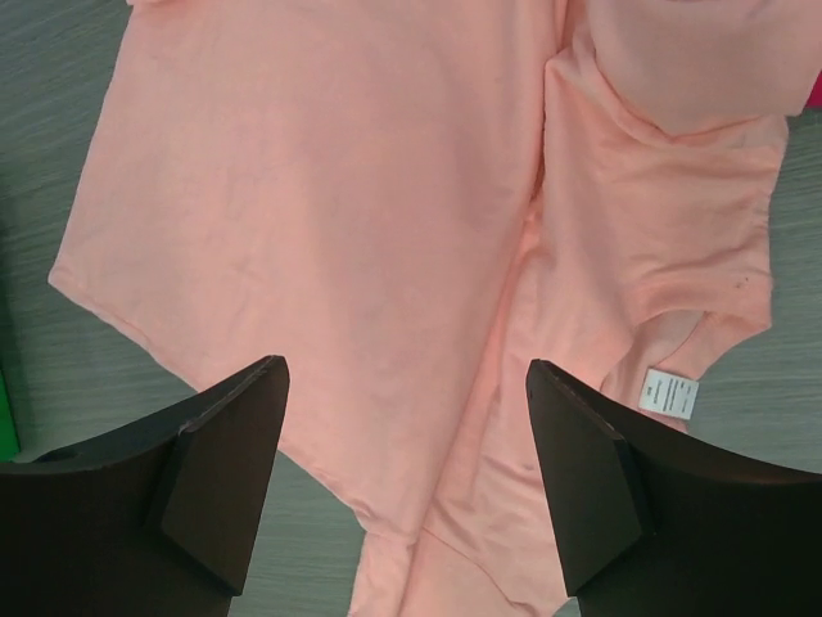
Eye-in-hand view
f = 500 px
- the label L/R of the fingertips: right
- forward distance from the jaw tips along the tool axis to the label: 8.2cm
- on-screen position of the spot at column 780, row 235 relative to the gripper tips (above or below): above
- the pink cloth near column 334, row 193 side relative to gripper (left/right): left
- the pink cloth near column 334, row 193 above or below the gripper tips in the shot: above
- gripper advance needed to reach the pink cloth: 22.9cm
